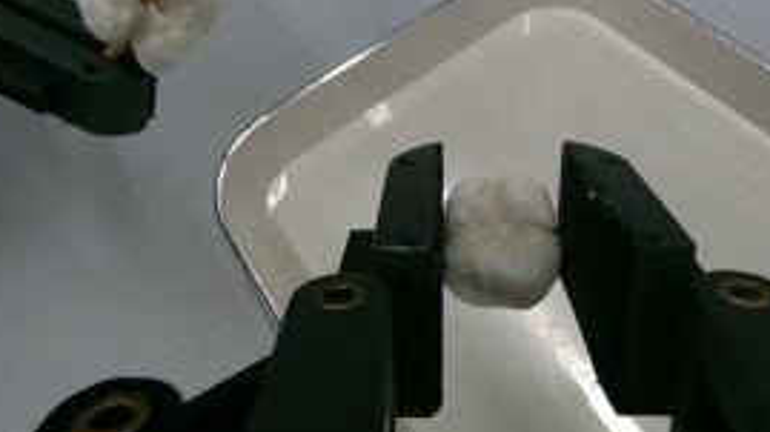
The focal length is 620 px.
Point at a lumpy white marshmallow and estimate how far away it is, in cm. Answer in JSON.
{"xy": [502, 221], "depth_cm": 8.9}
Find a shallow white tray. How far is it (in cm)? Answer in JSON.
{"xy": [556, 58], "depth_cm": 21.4}
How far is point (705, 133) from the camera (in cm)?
18.6
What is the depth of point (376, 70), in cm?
20.9
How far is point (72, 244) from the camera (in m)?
0.202
